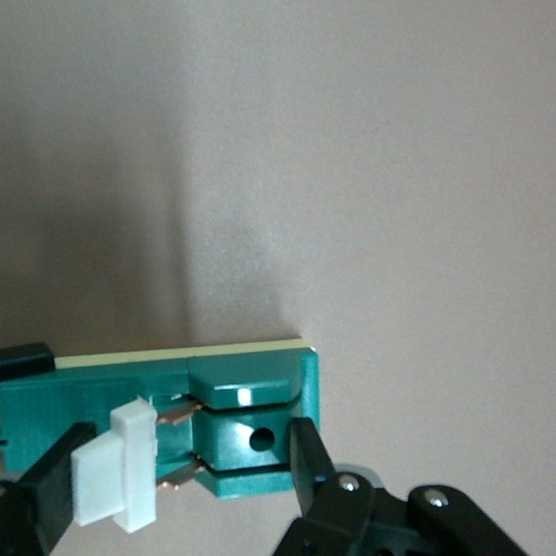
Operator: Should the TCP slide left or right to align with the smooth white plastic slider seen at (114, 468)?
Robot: left
